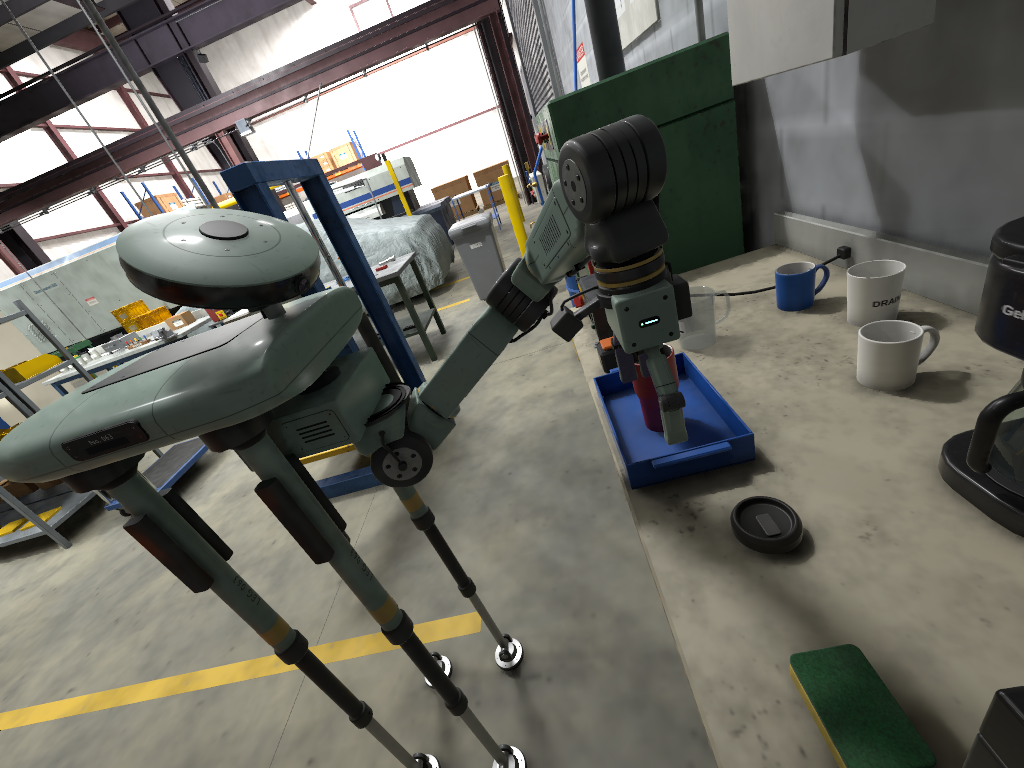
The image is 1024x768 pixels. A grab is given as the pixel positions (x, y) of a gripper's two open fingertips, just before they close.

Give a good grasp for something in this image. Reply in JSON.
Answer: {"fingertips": [[727, 527], [806, 535]]}

